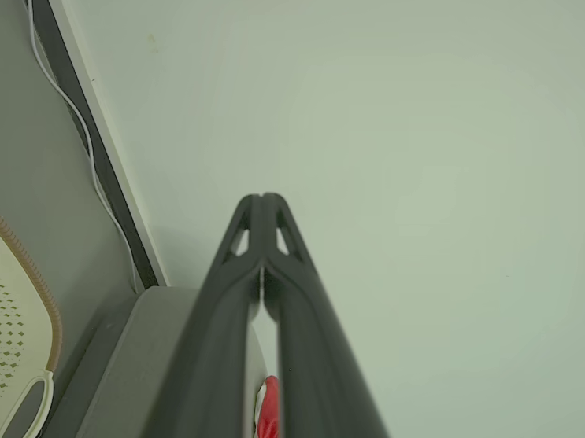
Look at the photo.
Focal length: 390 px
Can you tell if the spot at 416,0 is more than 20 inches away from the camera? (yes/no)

No

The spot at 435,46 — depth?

The depth of the spot at 435,46 is 15.0 inches.

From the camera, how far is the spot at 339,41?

Looking through the camera, the spot at 339,41 is about 15.1 inches away.

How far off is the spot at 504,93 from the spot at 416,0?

The distance from the spot at 416,0 to the spot at 504,93 is 5.2 inches.

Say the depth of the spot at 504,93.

In this image, the depth of the spot at 504,93 is roughly 15.8 inches.

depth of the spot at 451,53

From the viewpoint of this photo, the spot at 451,53 is 15.1 inches away.

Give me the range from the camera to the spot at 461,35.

Along the camera's viewing axis, the spot at 461,35 is 14.8 inches out.

